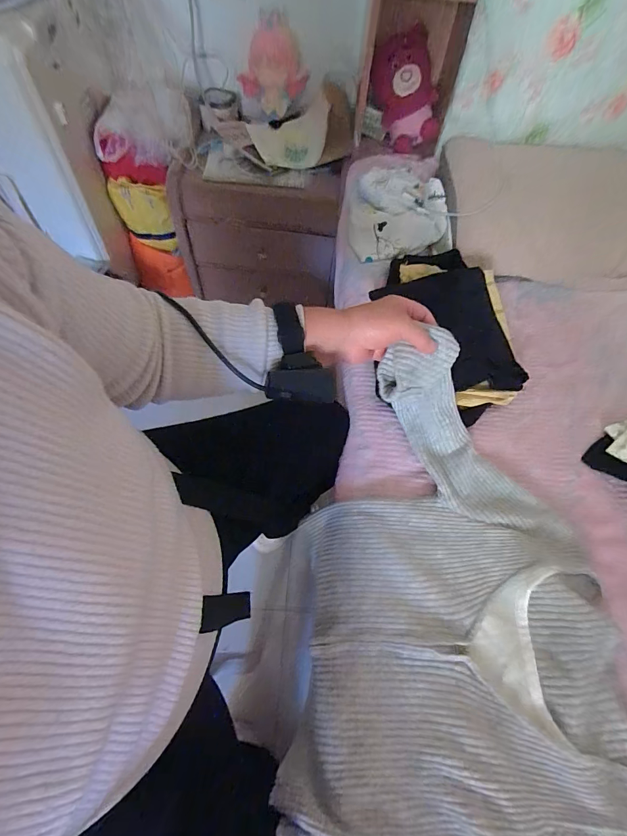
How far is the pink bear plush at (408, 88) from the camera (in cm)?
94.3
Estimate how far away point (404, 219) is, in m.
0.775
